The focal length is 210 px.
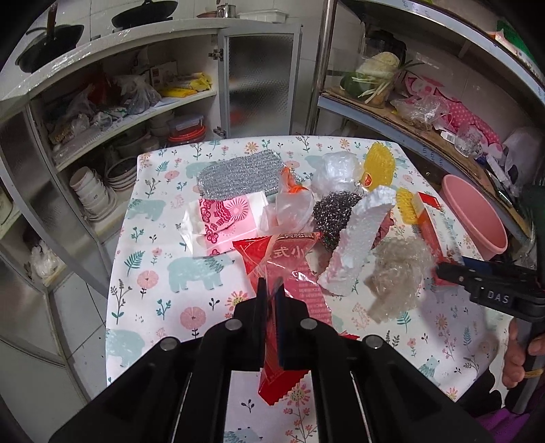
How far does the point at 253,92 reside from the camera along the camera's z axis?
0.680 m

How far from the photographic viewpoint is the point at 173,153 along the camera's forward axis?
0.293 meters

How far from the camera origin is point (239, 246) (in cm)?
16.2

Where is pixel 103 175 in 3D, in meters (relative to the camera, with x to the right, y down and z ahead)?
(-0.866, -0.289, 0.797)

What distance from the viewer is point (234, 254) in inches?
7.95

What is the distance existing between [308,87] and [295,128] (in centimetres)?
16.3

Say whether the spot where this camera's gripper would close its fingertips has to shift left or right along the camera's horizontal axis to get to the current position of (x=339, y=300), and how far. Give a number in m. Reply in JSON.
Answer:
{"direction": "right", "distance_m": 0.063}

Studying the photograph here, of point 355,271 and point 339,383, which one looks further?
point 355,271

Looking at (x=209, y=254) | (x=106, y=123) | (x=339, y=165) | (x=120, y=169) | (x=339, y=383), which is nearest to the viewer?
(x=339, y=383)

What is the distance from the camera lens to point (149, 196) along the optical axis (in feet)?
0.793

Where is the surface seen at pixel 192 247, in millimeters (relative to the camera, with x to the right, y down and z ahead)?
(-70, 14, 179)

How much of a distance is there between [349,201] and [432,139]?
474mm

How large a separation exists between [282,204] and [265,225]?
0.084 feet

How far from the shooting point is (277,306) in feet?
0.308

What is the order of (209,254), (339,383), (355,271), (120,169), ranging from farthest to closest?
1. (120,169)
2. (209,254)
3. (355,271)
4. (339,383)

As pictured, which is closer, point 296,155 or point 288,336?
point 288,336

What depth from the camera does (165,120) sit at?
34.80 inches

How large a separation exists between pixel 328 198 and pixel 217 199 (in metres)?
0.116

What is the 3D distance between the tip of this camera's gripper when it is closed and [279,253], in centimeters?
2.2

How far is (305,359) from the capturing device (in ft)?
0.218

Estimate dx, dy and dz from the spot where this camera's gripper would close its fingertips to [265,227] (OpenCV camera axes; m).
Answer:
(-0.005, -0.039, 0.060)

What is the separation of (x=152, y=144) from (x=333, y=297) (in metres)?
1.080

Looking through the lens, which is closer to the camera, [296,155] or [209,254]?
[209,254]

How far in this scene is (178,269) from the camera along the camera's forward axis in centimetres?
18.5

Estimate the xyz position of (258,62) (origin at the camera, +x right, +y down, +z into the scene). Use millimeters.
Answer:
(-45, -608, 572)

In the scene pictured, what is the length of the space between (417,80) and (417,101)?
0.255m

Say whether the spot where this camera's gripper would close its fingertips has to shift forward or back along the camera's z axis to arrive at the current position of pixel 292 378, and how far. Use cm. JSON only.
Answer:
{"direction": "back", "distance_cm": 4.0}
